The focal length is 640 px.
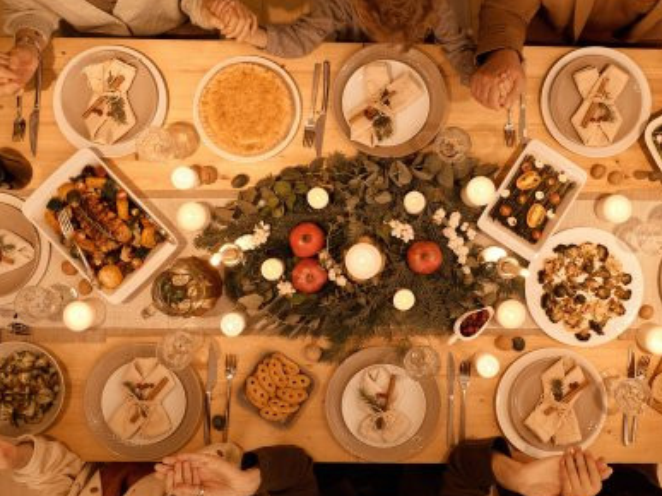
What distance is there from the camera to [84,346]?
6.92 feet

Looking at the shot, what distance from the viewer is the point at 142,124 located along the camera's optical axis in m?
2.12

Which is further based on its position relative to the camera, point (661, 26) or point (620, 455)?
point (661, 26)

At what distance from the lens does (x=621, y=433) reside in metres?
1.97

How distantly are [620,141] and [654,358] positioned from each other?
2.31 feet

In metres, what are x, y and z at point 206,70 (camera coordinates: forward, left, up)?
(2.11, 0.40, 0.58)

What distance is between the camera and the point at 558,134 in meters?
2.01

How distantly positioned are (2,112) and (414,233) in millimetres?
1391

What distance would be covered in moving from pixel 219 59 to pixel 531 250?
1173mm

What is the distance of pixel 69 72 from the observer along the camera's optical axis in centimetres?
213

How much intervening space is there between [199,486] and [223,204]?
858 millimetres

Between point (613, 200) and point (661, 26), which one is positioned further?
point (661, 26)

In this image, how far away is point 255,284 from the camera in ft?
6.49

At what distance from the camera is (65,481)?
2.17m

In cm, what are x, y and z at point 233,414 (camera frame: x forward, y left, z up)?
(206, 30, -52)

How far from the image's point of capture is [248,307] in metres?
2.01

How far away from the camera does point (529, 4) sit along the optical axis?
2.13 m

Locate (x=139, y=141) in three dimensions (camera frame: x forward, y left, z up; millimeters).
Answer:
(2080, 602, 340)

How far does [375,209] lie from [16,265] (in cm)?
116

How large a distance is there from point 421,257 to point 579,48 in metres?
0.89
